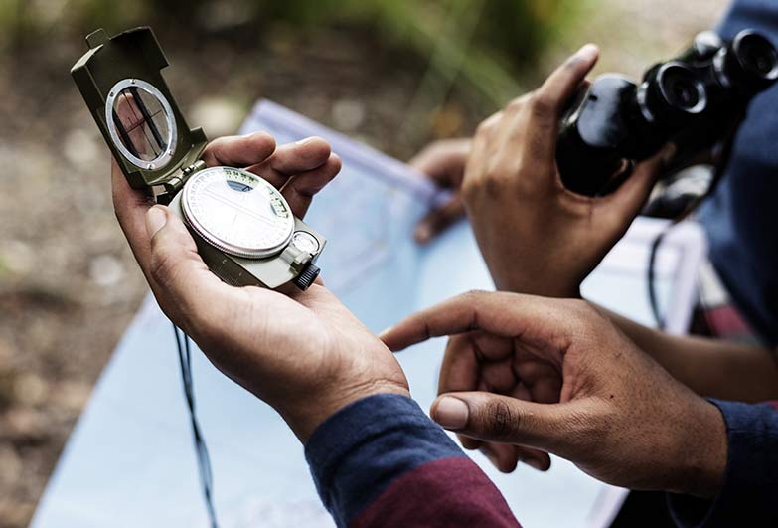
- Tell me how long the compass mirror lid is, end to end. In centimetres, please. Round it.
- close to 7 centimetres
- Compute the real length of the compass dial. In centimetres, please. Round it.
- I'd guess 5 centimetres.
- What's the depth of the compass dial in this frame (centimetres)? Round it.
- Around 48 centimetres.
